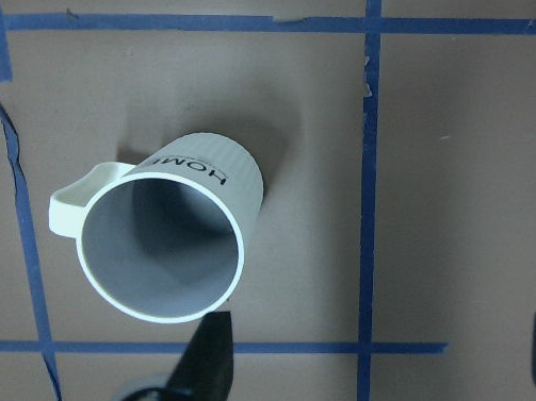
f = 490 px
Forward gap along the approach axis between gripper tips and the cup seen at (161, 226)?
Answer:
0.167 metres
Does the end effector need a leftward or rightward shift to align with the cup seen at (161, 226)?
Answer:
left
